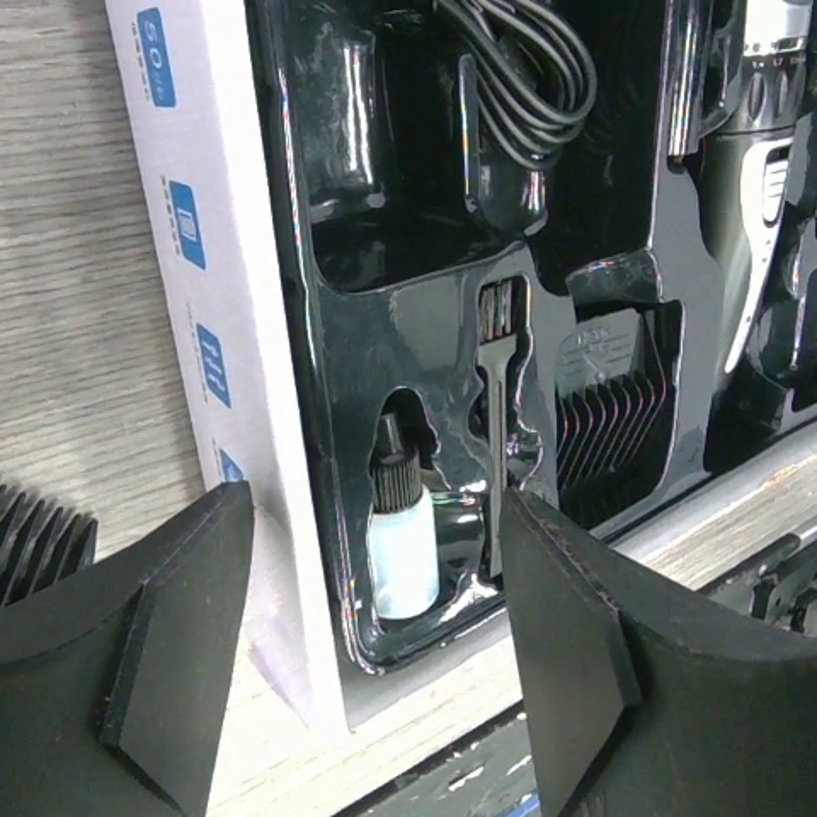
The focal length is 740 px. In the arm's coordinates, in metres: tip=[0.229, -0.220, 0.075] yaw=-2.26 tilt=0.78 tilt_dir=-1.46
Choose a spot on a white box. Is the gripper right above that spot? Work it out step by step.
White box: at (182, 38)
Where the gripper would land: (349, 486)
Gap right in the image ≈ -0.027 m
Gap up in the image ≈ 0.084 m
Image right, in the arm's axes = (cos(yaw), sin(yaw)) = (cos(-2.26), sin(-2.26)) = (-0.636, -0.772)
Image up, in the arm's axes = (-sin(yaw), cos(yaw)) = (0.772, -0.636)
Move = gap right · image right + gap up · image up = -0.027 · (-0.636, -0.772) + 0.084 · (0.772, -0.636) = (0.082, -0.033) m
Target = tip + move = (0.229, -0.220) + (0.082, -0.033) = (0.311, -0.253) m
Distance to move = √(0.082² + (-0.033)²) = 0.088 m
Lined up (within 0.02 m)? 0.088 ≥ 0.02, so no
